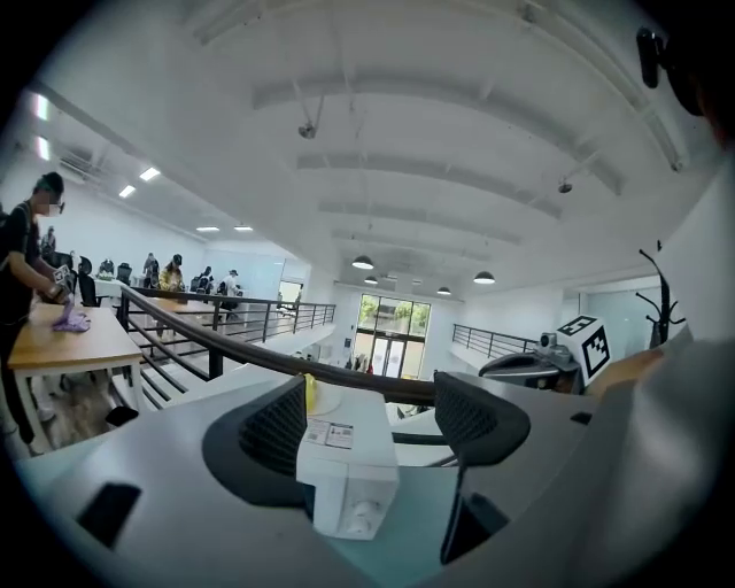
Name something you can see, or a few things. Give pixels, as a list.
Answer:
- corn cob [308, 392]
- microwave [346, 477]

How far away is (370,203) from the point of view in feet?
12.34

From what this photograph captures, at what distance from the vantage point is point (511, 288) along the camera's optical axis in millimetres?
4833

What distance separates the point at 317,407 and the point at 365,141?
126.18 inches

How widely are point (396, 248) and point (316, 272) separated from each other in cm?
276.7

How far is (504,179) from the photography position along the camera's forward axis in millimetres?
2279

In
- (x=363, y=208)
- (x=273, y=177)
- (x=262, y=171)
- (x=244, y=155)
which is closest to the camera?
(x=244, y=155)

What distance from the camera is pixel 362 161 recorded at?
260.4 cm

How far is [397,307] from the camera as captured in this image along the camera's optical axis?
7.89 m

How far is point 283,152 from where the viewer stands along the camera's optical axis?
7.513ft

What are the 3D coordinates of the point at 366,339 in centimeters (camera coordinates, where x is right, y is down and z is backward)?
(-11.7, 216.0, -779.6)

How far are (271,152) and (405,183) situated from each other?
2.42 m

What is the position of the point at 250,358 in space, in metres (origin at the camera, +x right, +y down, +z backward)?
(-0.452, 0.255, -0.565)

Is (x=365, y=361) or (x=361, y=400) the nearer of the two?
(x=361, y=400)

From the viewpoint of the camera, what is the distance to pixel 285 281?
17.744ft

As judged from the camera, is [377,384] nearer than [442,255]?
Yes

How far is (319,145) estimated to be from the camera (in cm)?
229.1

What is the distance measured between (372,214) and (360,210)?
12.97 inches
